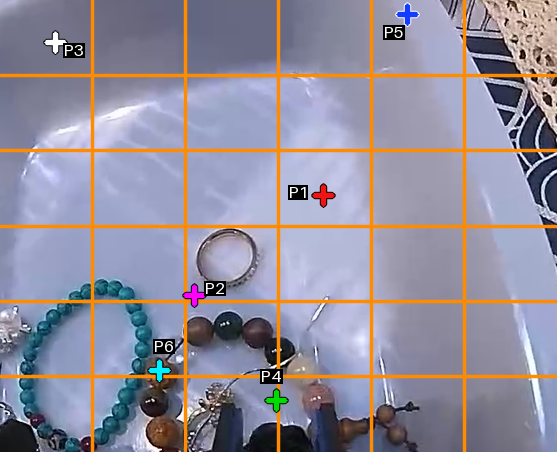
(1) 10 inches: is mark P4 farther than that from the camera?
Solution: No.
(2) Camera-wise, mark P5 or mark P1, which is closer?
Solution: mark P5
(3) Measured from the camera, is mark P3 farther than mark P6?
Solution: Yes.
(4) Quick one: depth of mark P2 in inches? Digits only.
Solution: 6.9
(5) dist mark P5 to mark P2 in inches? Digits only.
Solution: 4.6
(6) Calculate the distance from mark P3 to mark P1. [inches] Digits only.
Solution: 5.3
